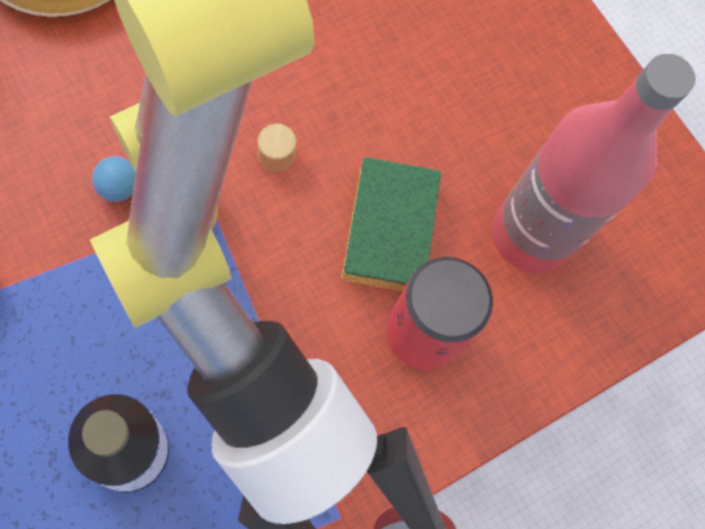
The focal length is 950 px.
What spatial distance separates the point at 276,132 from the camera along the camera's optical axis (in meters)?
0.83

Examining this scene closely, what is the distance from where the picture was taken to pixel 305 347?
0.81 m

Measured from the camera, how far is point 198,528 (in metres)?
0.76

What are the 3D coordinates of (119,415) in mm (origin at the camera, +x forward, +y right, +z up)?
(670, -166, -108)

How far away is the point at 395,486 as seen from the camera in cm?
54.7

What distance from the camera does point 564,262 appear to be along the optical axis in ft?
2.78

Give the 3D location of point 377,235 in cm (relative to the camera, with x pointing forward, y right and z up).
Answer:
(82.0, 2.1, 2.5)

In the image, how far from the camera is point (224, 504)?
771 mm

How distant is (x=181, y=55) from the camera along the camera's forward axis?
0.32m

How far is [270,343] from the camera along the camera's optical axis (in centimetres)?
51.5

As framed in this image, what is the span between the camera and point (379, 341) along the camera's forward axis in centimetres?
82.3

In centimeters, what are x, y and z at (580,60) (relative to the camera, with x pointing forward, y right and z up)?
(92.0, 22.0, 19.7)

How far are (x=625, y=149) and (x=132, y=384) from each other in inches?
17.12
